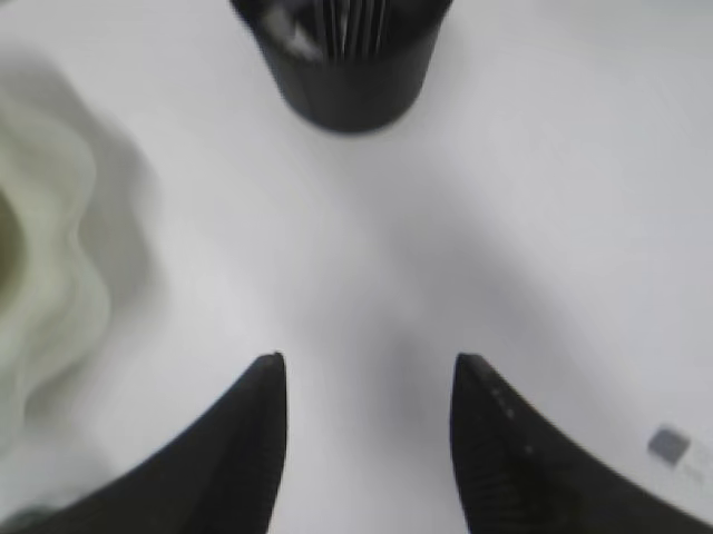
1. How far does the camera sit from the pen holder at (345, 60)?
0.210 meters.
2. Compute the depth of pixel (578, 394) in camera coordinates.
0.270 meters.
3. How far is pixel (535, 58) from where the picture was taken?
0.278 meters.
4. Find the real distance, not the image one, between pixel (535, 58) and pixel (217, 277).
0.193 meters.
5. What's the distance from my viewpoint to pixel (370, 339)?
0.271 meters.
